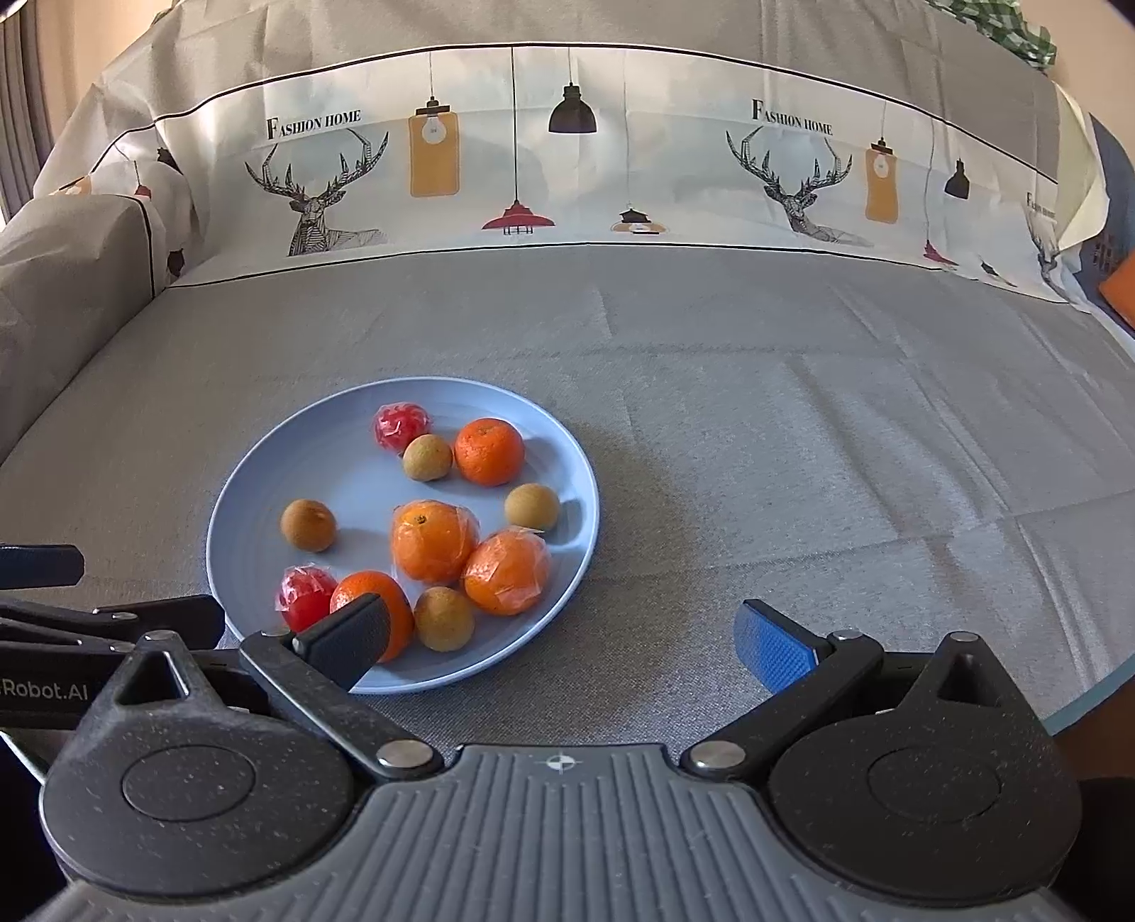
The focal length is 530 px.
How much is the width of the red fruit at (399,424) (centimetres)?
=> 3.1
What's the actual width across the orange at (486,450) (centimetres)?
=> 3.7
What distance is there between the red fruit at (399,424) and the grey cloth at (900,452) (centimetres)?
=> 32.2
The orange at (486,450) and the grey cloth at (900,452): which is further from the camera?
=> grey cloth
